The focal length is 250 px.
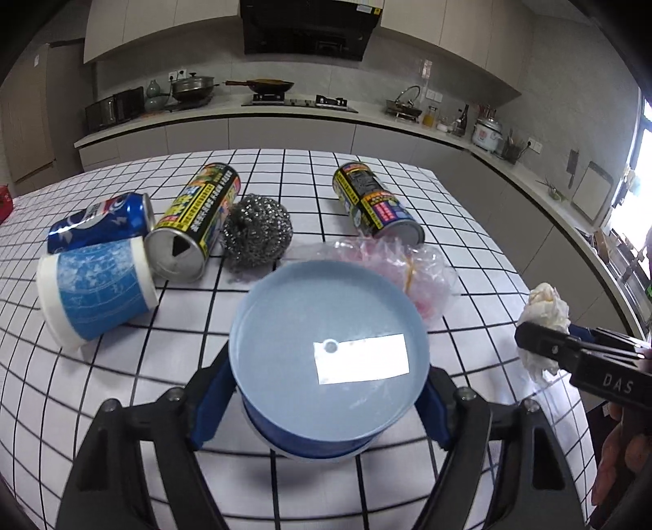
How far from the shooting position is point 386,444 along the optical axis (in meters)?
0.12

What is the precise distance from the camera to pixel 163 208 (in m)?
0.26

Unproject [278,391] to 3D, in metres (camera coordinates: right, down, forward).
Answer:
(-0.013, 0.037, 0.074)

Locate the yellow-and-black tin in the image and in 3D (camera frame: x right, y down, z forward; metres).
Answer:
(196, 219), at (-0.096, -0.045, 0.175)

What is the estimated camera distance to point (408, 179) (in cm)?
41.2

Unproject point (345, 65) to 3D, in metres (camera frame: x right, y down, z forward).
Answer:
(0.209, -1.657, 1.408)

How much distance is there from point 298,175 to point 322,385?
1.102ft

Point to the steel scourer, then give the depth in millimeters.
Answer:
(257, 232), 182 millimeters

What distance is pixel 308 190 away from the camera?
0.32 metres

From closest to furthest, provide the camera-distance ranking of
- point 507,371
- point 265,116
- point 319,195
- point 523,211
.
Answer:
point 507,371 → point 319,195 → point 523,211 → point 265,116

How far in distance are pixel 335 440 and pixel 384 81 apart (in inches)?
88.87

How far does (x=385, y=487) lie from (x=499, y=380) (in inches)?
4.98

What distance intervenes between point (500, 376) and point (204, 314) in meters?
0.24

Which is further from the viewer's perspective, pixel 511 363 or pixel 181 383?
pixel 511 363

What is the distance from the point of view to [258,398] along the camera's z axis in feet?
0.24

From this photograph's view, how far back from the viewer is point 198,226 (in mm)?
175

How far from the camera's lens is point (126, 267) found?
129 millimetres

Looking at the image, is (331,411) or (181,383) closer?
(331,411)

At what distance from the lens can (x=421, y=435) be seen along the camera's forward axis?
0.12 m
